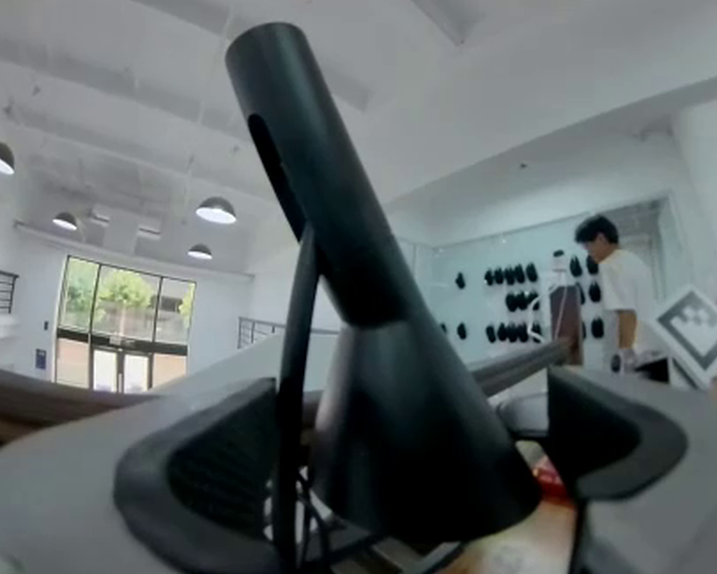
Between the surface at x=409, y=160 and the surface at x=190, y=362, the lens is nearest to the surface at x=409, y=160.
In terms of distance to the camera, between the surface at x=512, y=23 and the surface at x=551, y=250 the larger belongs to the surface at x=551, y=250.
The segment joining the surface at x=551, y=250 and the surface at x=462, y=50 has a length of 2.8 m.
Relative to the camera, the surface at x=462, y=50 sits at a depth of 1.9 m.
Of the two, the surface at x=643, y=217 and the surface at x=485, y=220, the one nearest the camera is the surface at x=643, y=217.
The distance separating the surface at x=643, y=217 and the surface at x=512, y=23 is roughly 2.8 m.
